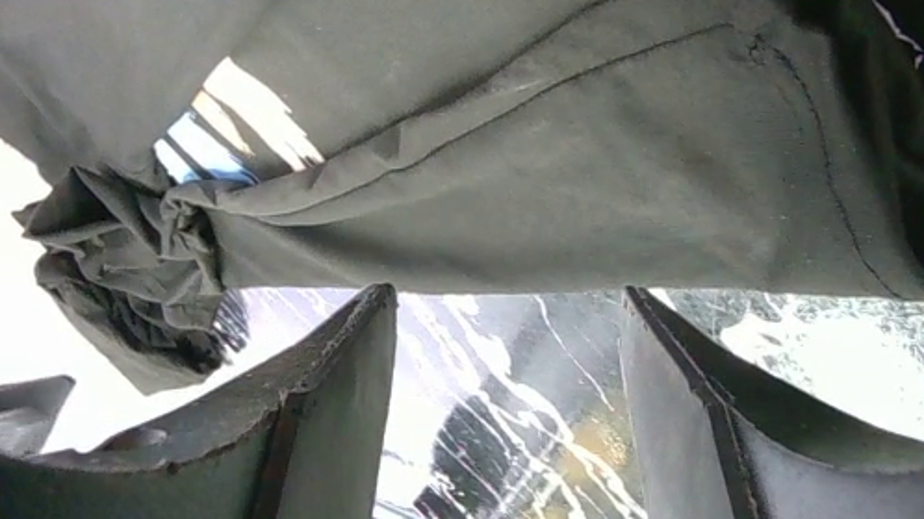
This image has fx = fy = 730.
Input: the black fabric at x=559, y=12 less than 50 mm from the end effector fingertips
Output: no
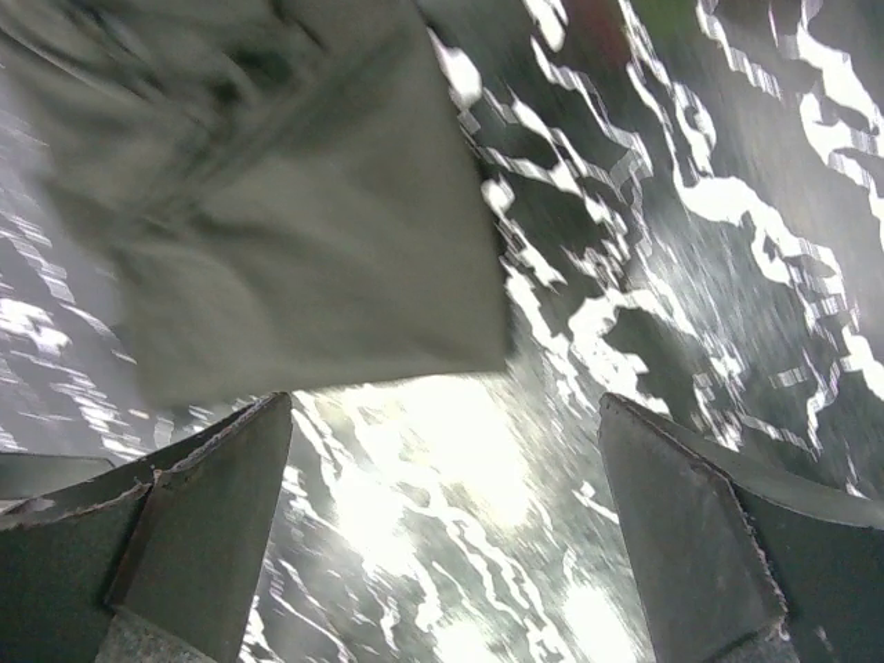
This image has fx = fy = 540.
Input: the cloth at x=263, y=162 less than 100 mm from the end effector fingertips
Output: no
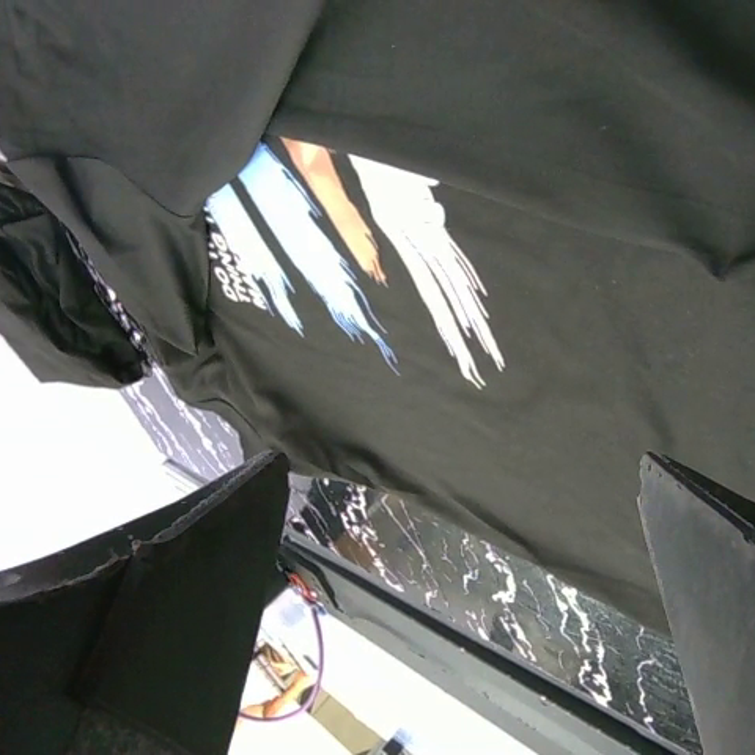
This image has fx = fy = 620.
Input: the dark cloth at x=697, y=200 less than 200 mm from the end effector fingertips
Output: yes
